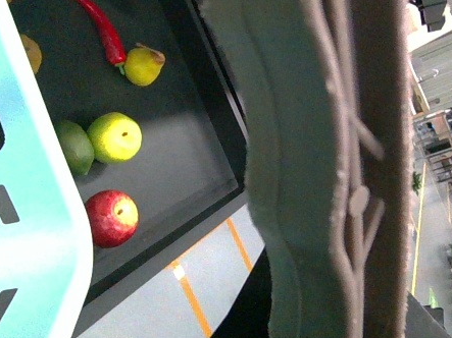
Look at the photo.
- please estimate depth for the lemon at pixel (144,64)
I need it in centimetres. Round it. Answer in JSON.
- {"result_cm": 72}
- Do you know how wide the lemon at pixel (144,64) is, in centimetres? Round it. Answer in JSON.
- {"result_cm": 6}
